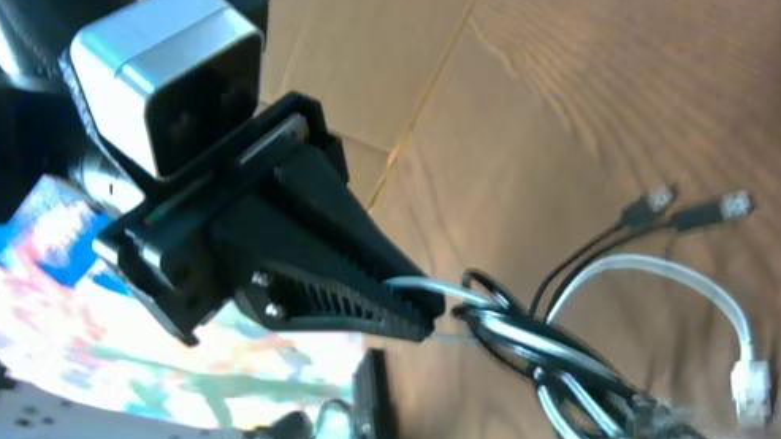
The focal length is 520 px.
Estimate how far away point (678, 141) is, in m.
0.341
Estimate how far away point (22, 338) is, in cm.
103.5
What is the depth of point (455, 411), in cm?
49.9
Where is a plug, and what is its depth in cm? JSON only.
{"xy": [750, 374], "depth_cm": 25.5}
